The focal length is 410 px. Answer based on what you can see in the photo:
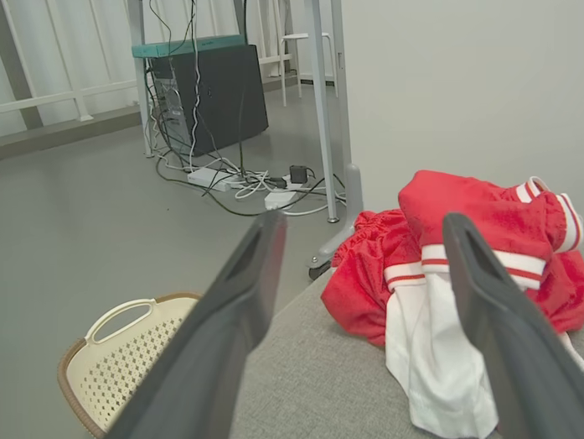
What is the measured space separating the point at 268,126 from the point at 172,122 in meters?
0.527

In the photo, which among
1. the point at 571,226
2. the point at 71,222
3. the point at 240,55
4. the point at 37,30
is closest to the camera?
the point at 571,226

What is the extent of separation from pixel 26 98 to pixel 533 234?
9.262 feet

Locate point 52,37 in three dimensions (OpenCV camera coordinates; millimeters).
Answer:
(-1285, -989, 2423)

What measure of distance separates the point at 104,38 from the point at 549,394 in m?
2.921

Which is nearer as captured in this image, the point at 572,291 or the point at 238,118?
the point at 572,291

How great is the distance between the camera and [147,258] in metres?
1.329

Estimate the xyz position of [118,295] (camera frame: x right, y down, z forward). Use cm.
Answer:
(-44.6, 19.8, 119.4)

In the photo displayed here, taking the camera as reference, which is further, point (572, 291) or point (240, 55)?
point (240, 55)

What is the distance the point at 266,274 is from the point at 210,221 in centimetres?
139.6

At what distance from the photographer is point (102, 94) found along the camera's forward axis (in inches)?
104.18

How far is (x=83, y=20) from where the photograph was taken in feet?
8.091

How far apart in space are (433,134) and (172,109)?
1.383m

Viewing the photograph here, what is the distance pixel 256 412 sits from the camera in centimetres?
28.3

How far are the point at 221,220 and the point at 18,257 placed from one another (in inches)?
26.08

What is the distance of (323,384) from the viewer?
0.285 m

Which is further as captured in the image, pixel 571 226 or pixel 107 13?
pixel 107 13

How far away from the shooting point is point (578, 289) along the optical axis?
278 millimetres

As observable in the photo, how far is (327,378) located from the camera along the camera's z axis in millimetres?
288

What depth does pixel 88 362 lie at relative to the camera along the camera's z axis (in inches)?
29.40

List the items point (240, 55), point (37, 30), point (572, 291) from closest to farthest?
point (572, 291)
point (240, 55)
point (37, 30)

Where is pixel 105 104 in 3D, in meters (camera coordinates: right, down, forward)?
(-1.107, -0.694, 2.685)

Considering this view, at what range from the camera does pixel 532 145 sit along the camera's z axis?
0.687 metres
